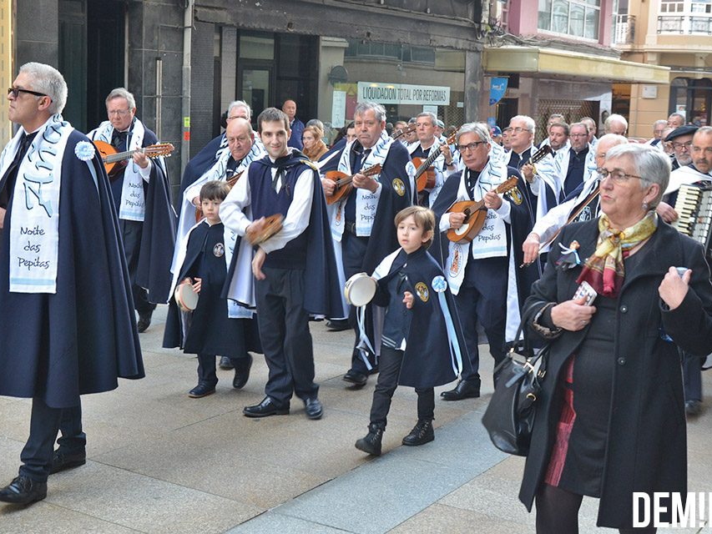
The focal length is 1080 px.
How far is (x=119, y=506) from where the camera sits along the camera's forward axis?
5.06m

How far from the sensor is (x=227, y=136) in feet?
26.2

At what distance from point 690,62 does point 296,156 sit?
3667 centimetres

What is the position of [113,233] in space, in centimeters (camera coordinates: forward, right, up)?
(526, -118, 17)

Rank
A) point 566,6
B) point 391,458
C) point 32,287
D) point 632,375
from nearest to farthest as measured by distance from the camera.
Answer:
1. point 632,375
2. point 32,287
3. point 391,458
4. point 566,6

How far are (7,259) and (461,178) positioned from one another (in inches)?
147

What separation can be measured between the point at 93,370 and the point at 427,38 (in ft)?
53.5

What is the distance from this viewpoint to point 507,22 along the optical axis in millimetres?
25460

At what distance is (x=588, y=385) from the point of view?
12.2 ft

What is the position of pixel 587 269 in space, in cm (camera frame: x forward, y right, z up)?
(375, 81, -1)

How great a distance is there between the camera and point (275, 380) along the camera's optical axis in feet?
22.5

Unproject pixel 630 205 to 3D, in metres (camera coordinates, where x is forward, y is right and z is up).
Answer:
(3.73, 0.95, 0.21)

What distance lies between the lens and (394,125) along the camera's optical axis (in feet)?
63.1

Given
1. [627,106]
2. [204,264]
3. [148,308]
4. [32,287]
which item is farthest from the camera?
[627,106]

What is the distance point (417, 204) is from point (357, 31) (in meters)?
9.40

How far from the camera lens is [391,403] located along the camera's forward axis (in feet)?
23.9

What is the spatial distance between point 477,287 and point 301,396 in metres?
1.59

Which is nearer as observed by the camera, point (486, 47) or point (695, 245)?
point (695, 245)

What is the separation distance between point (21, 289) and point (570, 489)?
271cm

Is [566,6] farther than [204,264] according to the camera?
Yes

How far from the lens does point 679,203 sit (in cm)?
625

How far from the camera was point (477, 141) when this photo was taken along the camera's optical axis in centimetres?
763

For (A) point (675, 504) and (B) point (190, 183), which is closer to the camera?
(A) point (675, 504)
